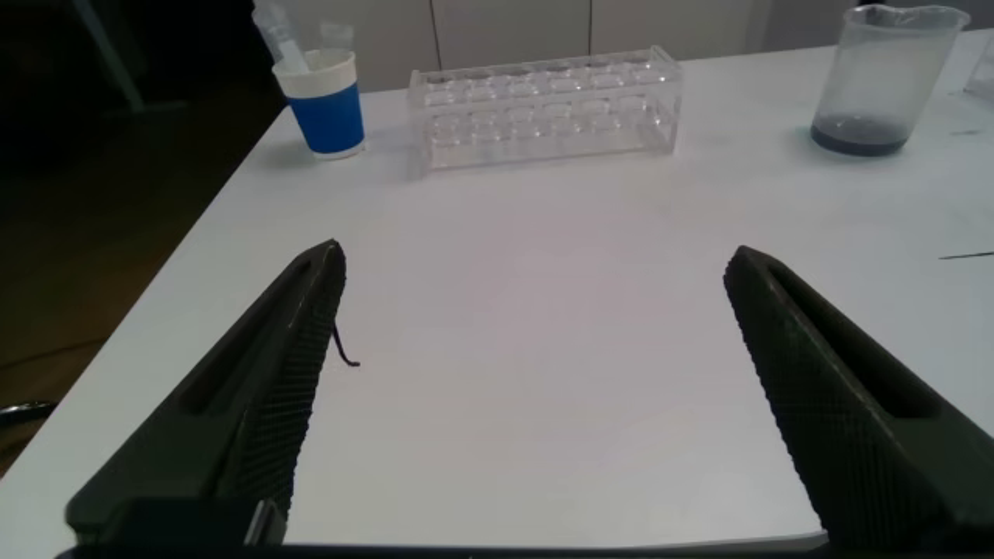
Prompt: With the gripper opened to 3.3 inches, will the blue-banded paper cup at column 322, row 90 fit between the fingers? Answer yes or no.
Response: yes

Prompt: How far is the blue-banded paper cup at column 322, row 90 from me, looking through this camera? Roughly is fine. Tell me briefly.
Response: I'd say 18 inches.

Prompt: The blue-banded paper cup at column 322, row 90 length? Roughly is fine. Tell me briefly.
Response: Somewhere around 4 inches.

